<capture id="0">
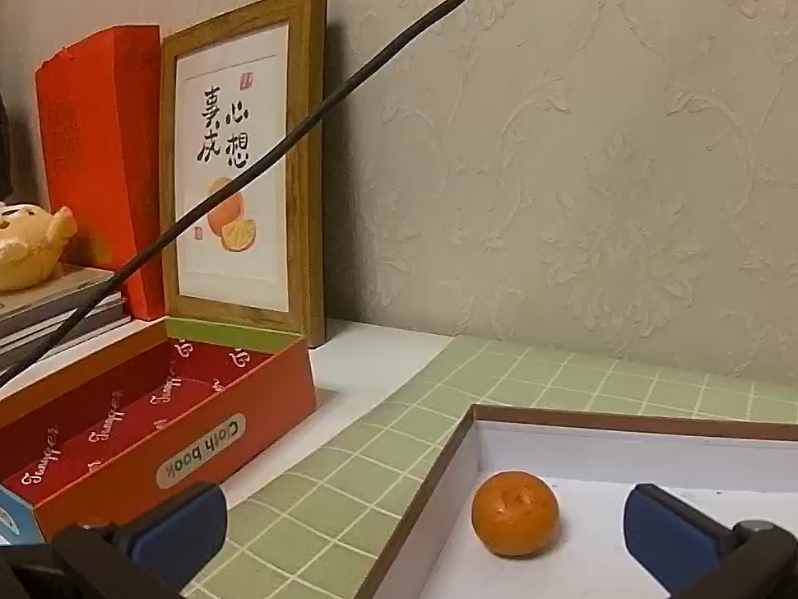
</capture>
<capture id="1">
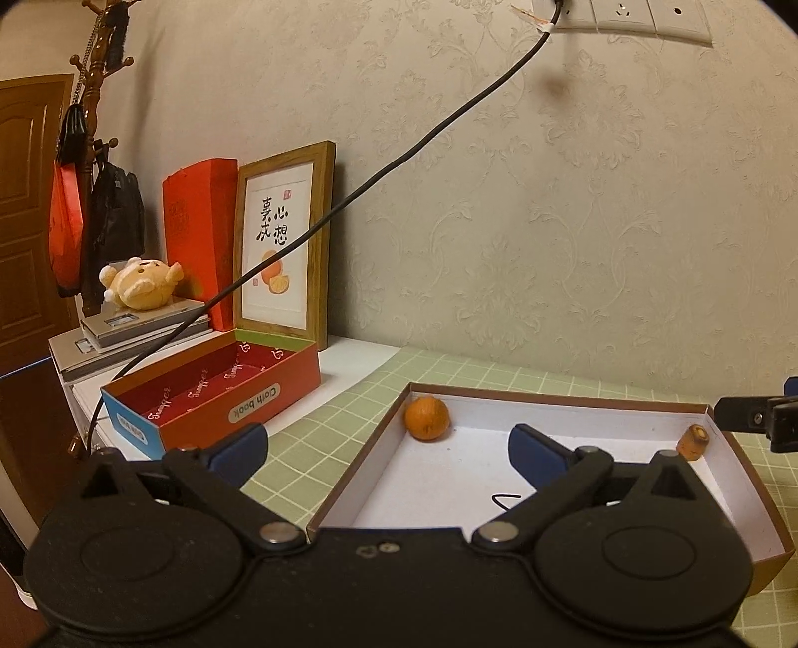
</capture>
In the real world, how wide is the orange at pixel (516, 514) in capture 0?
4.5 cm.

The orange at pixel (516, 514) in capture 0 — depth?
28.6 cm.

